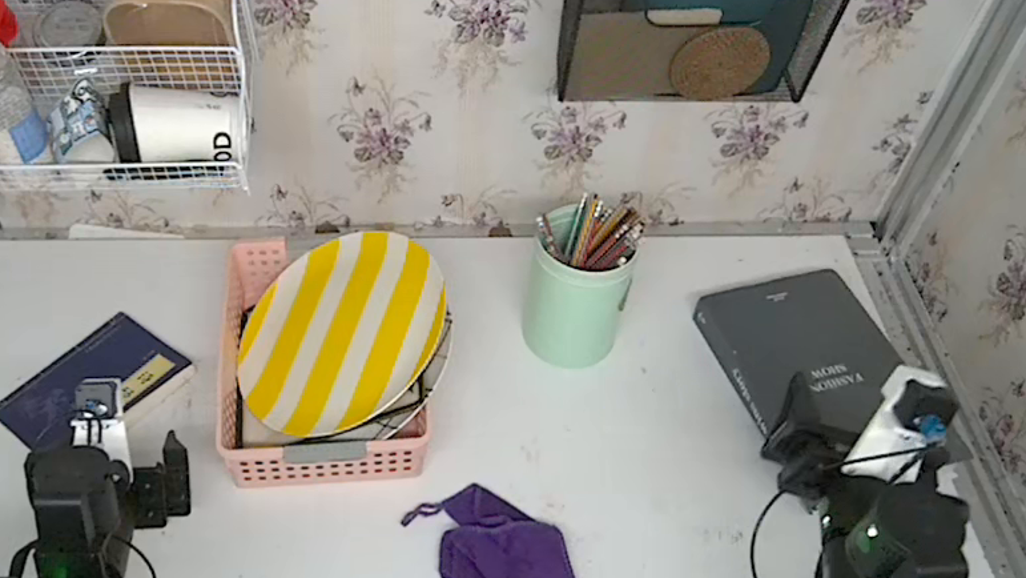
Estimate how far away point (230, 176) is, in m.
0.973
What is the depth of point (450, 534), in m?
0.951
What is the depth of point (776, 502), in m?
0.718
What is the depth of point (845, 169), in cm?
122.3
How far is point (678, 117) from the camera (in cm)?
116.6
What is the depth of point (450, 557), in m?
0.930
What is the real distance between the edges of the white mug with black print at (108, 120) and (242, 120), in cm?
12.7
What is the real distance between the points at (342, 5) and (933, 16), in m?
0.636
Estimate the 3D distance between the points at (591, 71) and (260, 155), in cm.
42.1
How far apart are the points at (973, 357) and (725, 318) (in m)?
0.294
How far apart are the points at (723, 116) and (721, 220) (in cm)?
16.4
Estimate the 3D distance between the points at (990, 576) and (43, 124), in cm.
101.7
